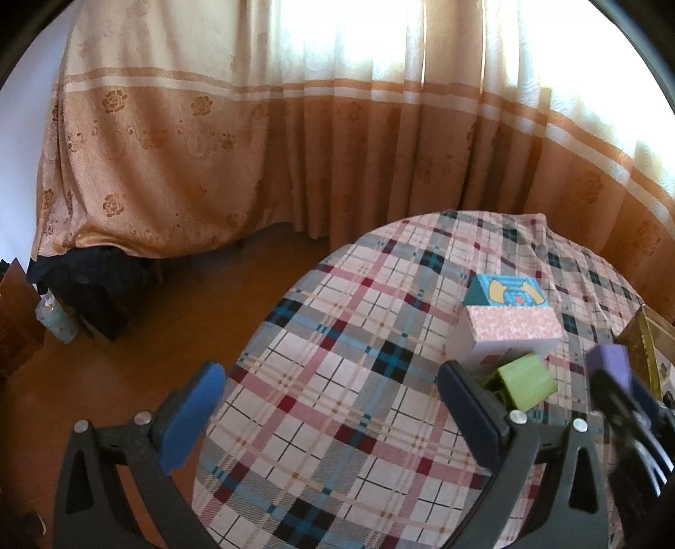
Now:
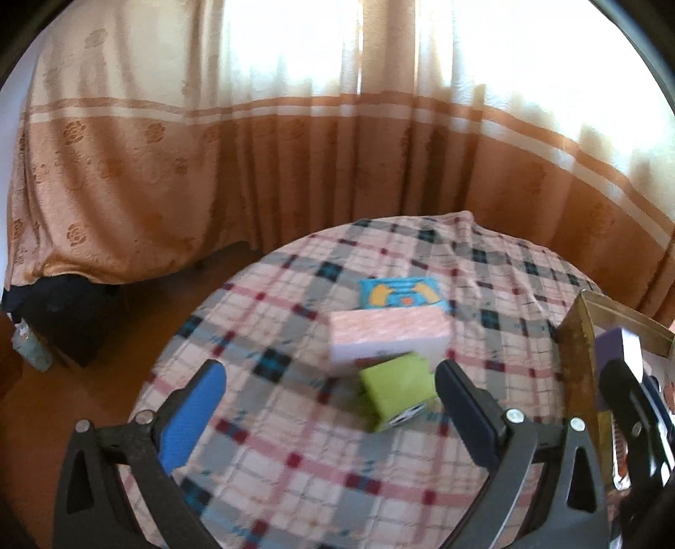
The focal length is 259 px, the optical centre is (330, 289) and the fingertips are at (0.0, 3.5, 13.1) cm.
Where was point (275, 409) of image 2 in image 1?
[402, 412]
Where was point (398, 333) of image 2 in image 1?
[528, 332]
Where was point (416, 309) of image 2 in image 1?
[536, 309]
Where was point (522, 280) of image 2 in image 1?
[590, 289]
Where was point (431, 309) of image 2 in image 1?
[546, 310]
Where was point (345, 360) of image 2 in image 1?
[477, 356]
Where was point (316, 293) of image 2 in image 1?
[424, 284]
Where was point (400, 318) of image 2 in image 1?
[526, 317]
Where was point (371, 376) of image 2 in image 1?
[506, 374]
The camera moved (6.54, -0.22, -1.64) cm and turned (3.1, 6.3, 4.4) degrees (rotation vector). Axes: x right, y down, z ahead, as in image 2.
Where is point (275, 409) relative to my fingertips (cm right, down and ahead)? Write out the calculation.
Match in image 1: (402, 412)
Lens distortion: too large to triangulate
Depth ≈ 14.6 cm
Right of the camera ≈ -3.4 cm
Down from the camera ≈ 7.5 cm
Offset = (right, down, depth) − fingertips = (-3.4, 7.5, 14.6) − (0.0, 3.5, 13.1) = (-3.4, 4.0, 1.5) cm
Would closing now pinch that exact spot? no
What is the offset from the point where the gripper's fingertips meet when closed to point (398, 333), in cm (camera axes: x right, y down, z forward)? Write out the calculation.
Match in image 1: (528, 332)
Lens distortion: too large to triangulate
Depth ≈ 14.7 cm
Right of the camera ≈ 4.0 cm
Down from the camera ≈ 2.6 cm
Offset = (right, down, depth) − fingertips = (4.0, 2.6, 14.7) − (0.0, 3.5, 13.1) = (4.0, -0.9, 1.6) cm
Would closing now pinch that exact spot? no
